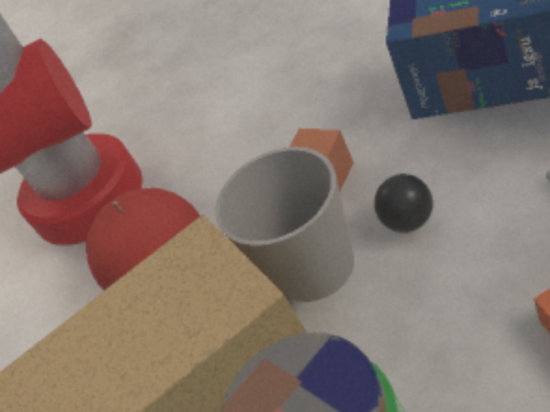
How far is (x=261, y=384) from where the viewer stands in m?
0.368

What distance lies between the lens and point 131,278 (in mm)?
509

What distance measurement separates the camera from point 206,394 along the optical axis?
0.463 metres

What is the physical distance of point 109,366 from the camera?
470 mm

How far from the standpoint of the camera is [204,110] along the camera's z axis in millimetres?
748
